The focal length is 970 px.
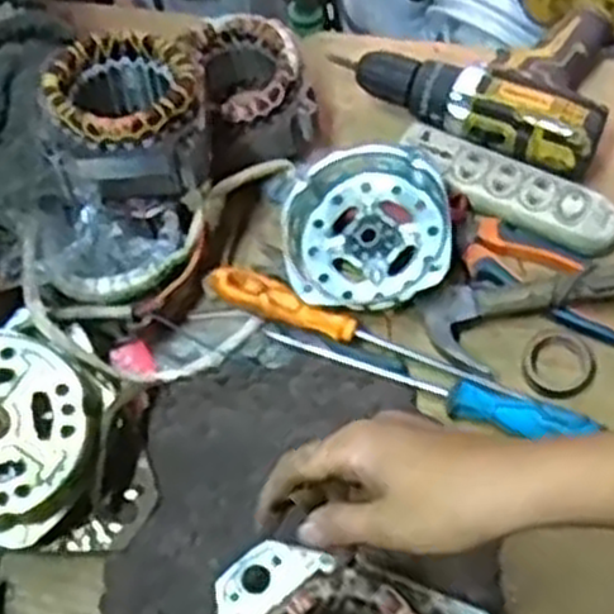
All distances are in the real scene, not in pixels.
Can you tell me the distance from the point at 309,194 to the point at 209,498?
238 mm

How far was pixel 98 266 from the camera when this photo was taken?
67.9cm

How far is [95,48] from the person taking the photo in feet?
2.22

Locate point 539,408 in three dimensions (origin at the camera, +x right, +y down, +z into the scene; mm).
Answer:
(157, 68, 643)

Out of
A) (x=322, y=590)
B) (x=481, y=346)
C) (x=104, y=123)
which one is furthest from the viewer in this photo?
(x=481, y=346)

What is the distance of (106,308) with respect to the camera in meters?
0.67

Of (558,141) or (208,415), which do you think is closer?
(208,415)

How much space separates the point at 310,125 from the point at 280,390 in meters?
0.21

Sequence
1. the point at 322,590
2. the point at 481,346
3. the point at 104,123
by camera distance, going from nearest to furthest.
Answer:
the point at 322,590, the point at 104,123, the point at 481,346

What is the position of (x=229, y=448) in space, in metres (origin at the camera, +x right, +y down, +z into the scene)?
(-0.051, 0.095, 0.646)

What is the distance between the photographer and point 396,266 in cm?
71.1

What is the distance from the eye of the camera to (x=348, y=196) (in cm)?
72.8

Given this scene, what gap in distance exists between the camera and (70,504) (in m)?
0.60

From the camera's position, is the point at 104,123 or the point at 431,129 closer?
the point at 104,123

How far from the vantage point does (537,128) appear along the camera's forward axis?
2.346 feet

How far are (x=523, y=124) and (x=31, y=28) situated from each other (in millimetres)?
370

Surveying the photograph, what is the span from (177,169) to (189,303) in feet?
0.39

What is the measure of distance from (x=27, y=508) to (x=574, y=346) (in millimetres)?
384

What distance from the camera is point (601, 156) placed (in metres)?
0.76

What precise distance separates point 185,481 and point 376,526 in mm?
234

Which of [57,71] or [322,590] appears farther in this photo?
[57,71]

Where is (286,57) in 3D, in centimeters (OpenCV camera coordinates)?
(-1.5, -18.5, 72.6)

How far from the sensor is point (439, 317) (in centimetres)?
68.3
